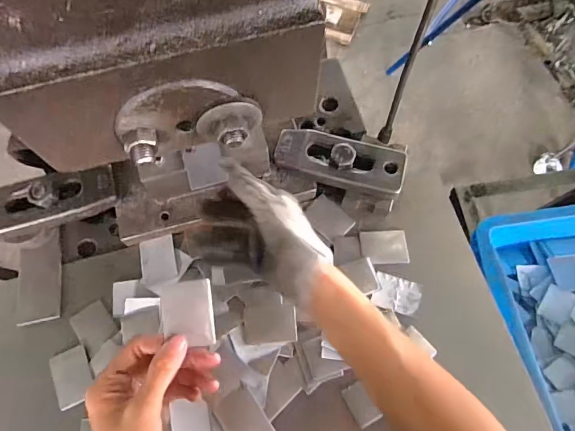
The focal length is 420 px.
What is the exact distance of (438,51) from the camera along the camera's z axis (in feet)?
5.054

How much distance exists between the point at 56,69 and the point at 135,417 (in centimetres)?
21.0

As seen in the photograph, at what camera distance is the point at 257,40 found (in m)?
0.206

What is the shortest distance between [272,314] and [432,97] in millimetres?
1233

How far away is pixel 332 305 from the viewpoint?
12.33 inches

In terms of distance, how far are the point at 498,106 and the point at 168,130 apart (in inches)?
57.87

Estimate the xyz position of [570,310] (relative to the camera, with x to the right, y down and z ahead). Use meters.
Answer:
(0.367, 0.124, 0.543)

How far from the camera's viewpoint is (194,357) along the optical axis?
0.295 meters

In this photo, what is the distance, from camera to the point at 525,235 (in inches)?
23.83

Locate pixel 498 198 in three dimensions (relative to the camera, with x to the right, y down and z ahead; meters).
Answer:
(0.641, -0.053, 1.273)

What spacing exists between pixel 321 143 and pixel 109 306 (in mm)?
268

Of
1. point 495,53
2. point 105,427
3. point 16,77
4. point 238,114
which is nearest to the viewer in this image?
point 16,77

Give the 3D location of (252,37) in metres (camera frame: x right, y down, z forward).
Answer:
(-0.017, -0.086, 0.203)

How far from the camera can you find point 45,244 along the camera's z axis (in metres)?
0.440

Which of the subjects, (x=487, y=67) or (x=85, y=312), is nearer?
(x=85, y=312)

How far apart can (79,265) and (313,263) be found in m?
0.265

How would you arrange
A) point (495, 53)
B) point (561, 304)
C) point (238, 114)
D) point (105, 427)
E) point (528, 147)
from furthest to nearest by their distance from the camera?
point (495, 53), point (528, 147), point (561, 304), point (105, 427), point (238, 114)

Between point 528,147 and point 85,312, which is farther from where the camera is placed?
point 528,147

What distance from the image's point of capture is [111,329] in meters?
0.407

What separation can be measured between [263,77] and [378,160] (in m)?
0.219

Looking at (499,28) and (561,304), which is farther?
(499,28)

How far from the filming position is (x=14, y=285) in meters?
0.423

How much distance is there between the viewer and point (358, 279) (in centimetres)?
42.0
